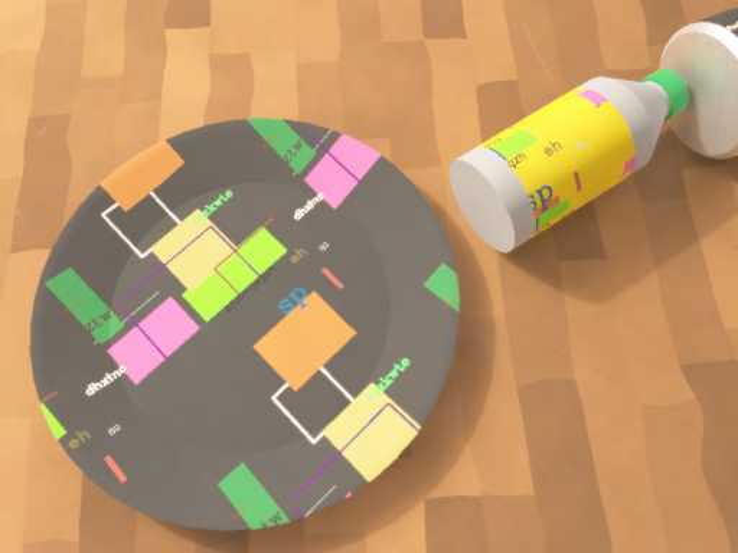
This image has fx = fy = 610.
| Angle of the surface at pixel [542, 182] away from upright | 60° |
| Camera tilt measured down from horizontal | 69° |
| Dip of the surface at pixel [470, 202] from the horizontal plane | 90° |
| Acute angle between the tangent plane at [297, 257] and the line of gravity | 90° |
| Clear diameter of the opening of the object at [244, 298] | 25 cm |
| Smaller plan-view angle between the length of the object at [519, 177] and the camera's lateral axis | 33° |
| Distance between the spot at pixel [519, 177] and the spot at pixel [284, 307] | 16 cm |
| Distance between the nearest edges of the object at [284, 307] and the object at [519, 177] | 2 cm |
